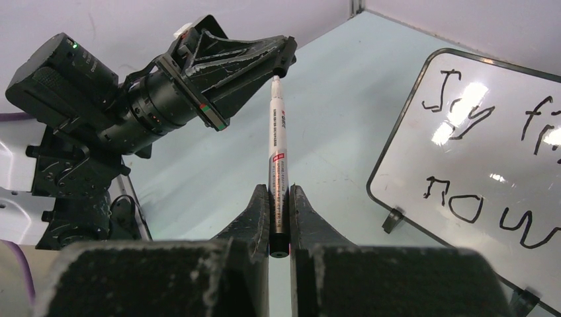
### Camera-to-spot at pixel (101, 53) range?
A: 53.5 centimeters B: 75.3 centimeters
A

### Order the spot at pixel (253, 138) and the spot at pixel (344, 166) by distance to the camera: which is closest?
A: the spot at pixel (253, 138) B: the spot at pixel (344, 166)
B

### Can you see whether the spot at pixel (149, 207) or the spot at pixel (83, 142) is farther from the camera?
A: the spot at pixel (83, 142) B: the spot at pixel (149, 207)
B

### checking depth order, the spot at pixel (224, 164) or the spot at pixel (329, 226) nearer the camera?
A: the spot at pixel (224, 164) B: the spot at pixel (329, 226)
B

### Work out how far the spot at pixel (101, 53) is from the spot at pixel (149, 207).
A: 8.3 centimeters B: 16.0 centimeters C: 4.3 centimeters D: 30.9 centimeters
D

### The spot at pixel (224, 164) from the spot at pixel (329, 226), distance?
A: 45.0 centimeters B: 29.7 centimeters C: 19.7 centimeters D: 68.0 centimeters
A

